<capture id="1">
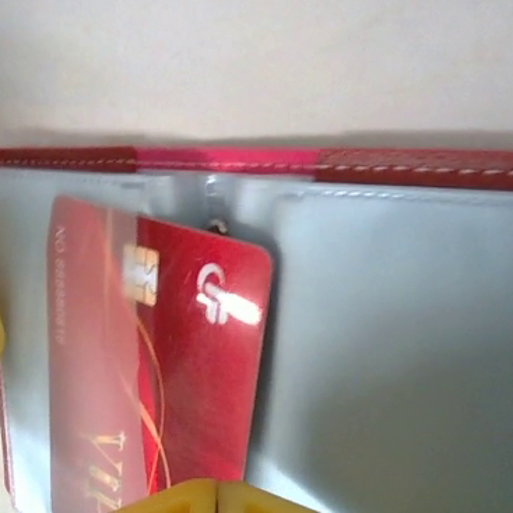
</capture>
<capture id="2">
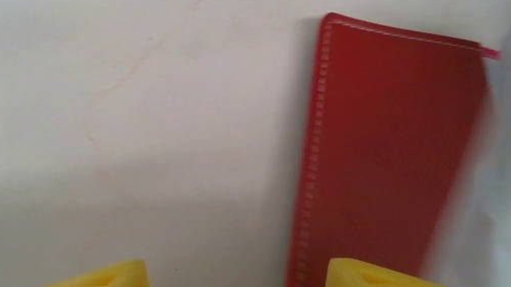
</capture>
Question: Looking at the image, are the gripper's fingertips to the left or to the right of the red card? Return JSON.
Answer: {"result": "left"}

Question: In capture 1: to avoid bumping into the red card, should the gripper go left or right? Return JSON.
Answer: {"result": "right"}

